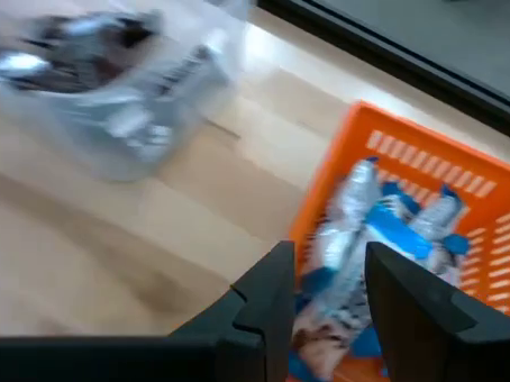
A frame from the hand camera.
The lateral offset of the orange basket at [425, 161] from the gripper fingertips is 6.0 centimetres to the right.
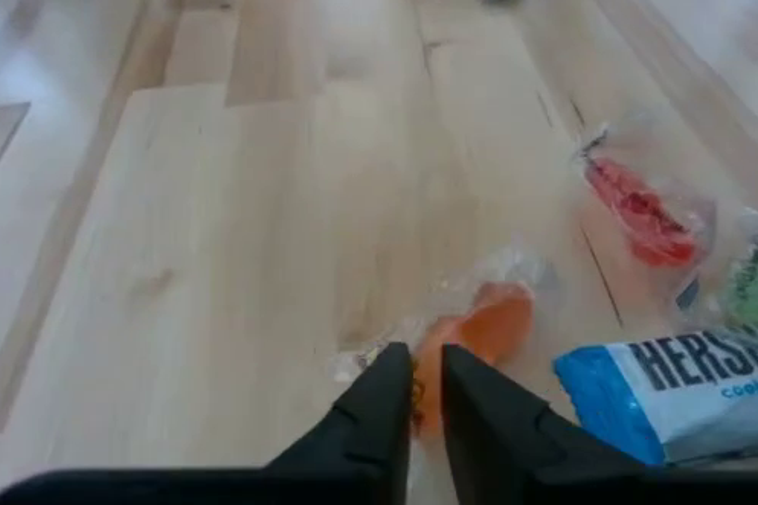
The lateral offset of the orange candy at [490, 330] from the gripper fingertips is 1.6 centimetres to the right.
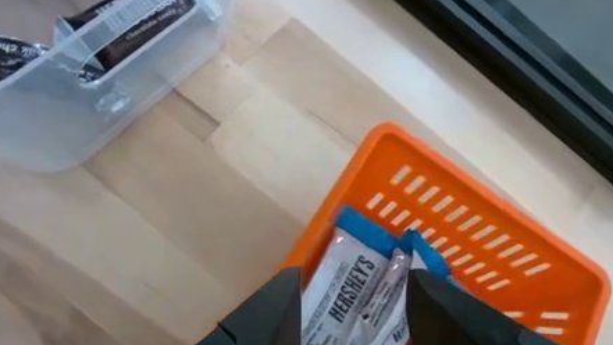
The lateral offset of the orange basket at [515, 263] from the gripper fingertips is 7.1 centimetres to the right.
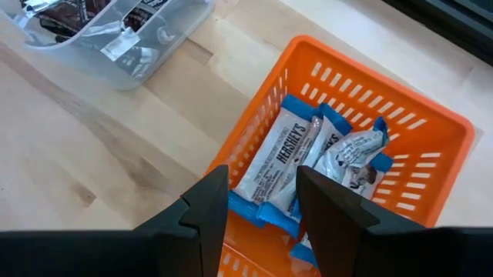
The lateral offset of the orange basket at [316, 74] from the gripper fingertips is 3.6 centimetres to the right.
